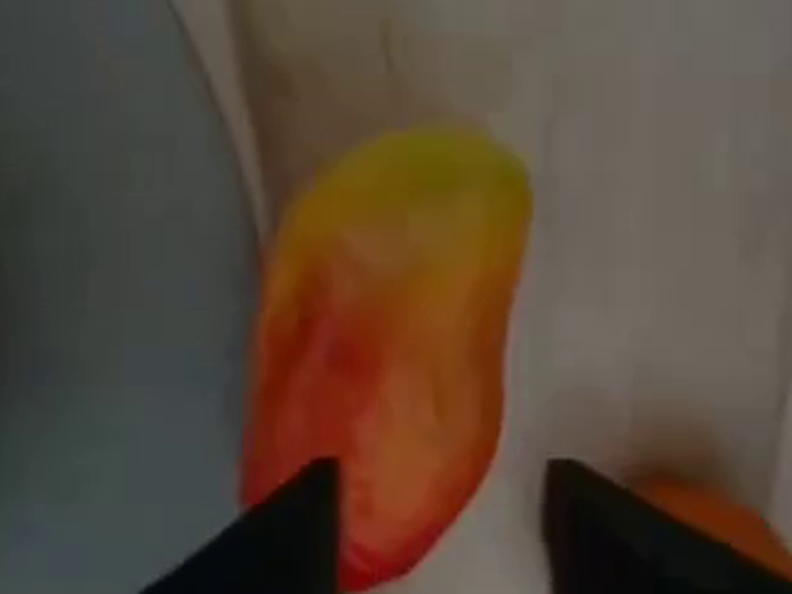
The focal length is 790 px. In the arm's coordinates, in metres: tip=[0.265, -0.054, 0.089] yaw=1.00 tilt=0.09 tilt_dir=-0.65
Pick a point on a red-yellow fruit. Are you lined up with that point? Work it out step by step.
Red-yellow fruit: pixel (380, 358)
Going straight down, the gripper lands at: (439, 360)
Gap right in the image ≈ -0.011 m
Gap up in the image ≈ 0.000 m
Image right, in the arm's axes = (cos(yaw), sin(yaw)) = (cos(1.00), sin(1.00)) = (0.540, 0.841)
Image up, in the arm's axes = (-sin(yaw), cos(yaw)) = (-0.841, 0.540)
Move = gap right × image right + gap up × image up = -0.011 × (0.540, 0.841) + 0.000 × (-0.841, 0.540) = (-0.006, -0.009) m
Goal = tip + move = (0.265, -0.054) + (-0.006, -0.009) = (0.259, -0.063) m
Distance to move = √((-0.006)² + (-0.009)²) = 0.011 m
Lined up (within 0.02 m)? 0.011 < 0.02, so yes
